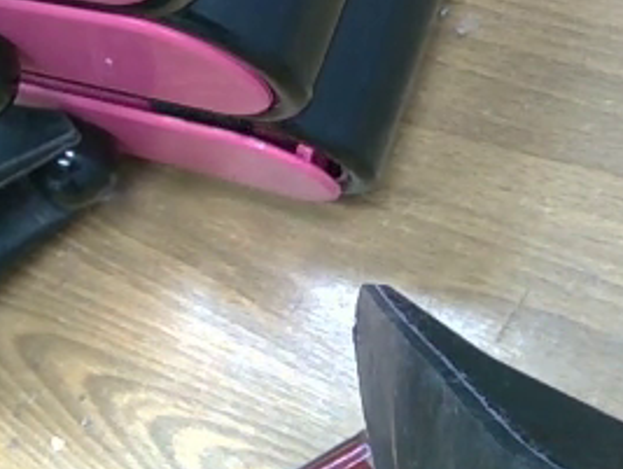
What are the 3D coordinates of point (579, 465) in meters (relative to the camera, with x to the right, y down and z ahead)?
(0.022, 0.019, 0.081)

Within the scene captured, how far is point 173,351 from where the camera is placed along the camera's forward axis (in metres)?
0.302

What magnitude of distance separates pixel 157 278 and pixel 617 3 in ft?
0.555

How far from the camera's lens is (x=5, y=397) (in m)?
0.318

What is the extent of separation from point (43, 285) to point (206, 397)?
0.260 ft

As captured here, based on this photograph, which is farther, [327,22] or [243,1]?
[327,22]

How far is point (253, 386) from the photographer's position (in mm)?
289

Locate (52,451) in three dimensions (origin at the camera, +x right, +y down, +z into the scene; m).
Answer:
(-0.088, 0.074, 0.306)

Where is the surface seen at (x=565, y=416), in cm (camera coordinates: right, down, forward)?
(2.5, 1.8, 9.6)

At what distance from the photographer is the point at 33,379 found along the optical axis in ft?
1.040

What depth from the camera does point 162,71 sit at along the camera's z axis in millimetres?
221

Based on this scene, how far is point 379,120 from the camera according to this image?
0.849 feet

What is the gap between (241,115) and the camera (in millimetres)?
234

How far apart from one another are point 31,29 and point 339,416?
5.61 inches

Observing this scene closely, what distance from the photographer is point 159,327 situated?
306 mm

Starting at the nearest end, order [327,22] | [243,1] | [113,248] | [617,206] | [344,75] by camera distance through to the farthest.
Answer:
[243,1]
[327,22]
[344,75]
[617,206]
[113,248]

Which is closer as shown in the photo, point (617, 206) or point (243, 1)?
point (243, 1)

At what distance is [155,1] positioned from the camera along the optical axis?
17.8 cm

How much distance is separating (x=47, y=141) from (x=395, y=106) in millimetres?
106

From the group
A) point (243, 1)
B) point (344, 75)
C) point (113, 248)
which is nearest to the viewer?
point (243, 1)

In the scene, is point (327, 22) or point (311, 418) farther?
point (311, 418)

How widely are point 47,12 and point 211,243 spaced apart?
0.389 ft

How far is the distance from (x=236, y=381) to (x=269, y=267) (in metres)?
0.038
